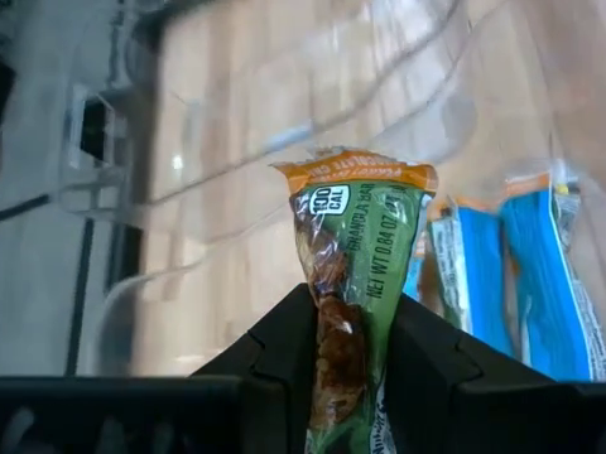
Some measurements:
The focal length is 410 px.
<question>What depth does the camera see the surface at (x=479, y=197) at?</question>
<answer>22.8 cm</answer>
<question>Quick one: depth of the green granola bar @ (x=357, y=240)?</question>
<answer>8.6 cm</answer>
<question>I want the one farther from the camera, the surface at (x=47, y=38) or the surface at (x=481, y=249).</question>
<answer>the surface at (x=47, y=38)</answer>
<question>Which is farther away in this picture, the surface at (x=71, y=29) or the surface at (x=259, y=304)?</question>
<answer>the surface at (x=71, y=29)</answer>
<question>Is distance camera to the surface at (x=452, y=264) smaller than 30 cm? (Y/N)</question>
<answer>Y</answer>
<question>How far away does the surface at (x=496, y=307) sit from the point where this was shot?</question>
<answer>18.2 cm</answer>
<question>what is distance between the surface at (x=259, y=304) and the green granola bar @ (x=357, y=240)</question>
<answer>20.7 cm</answer>
